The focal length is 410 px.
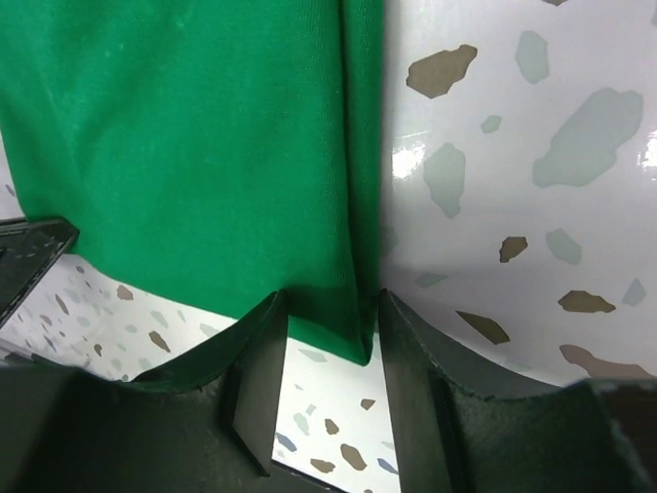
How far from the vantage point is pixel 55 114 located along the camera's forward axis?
0.584 ft

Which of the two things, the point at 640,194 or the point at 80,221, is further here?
the point at 80,221

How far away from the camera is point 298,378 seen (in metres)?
0.204

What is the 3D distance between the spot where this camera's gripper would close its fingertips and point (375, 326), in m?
0.024

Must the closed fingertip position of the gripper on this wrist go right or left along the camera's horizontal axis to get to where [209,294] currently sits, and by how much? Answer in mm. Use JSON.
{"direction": "left", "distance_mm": 60}

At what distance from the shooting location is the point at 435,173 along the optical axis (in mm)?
119

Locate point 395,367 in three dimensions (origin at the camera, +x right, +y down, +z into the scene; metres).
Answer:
(0.016, 0.030, 0.106)

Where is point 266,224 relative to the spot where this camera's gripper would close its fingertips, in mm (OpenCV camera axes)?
(-26, -29, 7)

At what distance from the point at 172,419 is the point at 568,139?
0.103m

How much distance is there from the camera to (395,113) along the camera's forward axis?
0.117m

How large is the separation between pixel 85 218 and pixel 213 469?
199 mm

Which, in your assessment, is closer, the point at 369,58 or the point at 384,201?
the point at 369,58

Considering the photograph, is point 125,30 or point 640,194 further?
point 125,30

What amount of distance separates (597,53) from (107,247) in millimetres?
228

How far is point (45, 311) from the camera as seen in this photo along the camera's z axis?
364 millimetres

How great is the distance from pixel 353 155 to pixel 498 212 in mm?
46

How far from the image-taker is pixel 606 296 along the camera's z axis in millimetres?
110

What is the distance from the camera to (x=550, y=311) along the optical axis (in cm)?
12.0

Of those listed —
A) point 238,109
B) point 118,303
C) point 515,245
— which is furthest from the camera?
point 118,303

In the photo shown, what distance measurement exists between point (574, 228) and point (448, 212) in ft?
0.111

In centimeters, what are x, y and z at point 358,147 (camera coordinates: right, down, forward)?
(0.7, -3.2, 12.4)

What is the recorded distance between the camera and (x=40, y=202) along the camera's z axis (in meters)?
0.227

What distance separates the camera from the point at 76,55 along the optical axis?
15.5 cm

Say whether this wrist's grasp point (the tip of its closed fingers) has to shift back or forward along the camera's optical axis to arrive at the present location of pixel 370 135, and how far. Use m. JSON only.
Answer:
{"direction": "back", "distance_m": 0.029}

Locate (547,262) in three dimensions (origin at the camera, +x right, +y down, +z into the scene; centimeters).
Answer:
(6.0, 0.3, 11.4)

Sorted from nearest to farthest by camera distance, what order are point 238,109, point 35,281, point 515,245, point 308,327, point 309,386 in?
point 515,245 < point 238,109 < point 308,327 < point 309,386 < point 35,281

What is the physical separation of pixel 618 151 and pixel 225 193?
0.423ft
